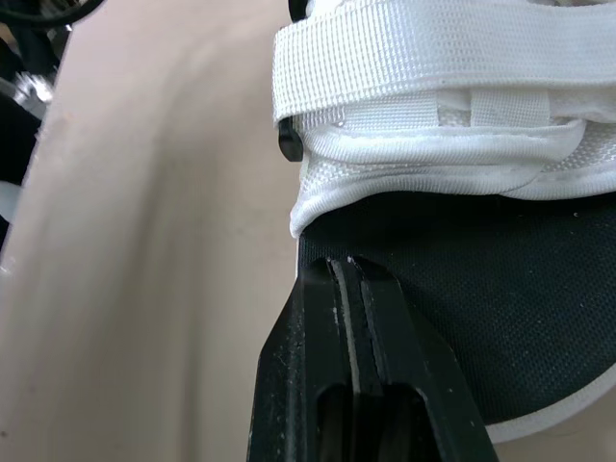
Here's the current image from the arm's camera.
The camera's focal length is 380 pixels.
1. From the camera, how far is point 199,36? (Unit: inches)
9.3 inches.
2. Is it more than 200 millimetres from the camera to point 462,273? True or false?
False.
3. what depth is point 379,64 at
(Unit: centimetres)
7.7 centimetres.
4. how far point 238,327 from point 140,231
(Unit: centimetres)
6.7 centimetres.
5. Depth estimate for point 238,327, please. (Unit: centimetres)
12.4 centimetres.
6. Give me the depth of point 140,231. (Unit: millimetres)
159 millimetres.
